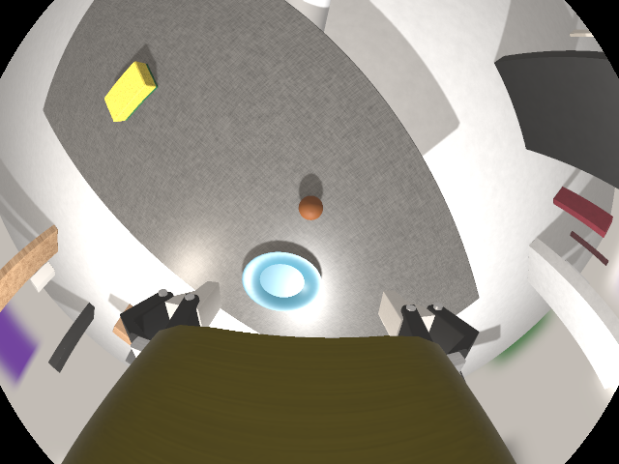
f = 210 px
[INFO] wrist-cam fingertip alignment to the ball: 1.0 cm right, then 1.8 cm up.
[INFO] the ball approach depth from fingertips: 23.2 cm.
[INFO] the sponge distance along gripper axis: 17.3 cm.
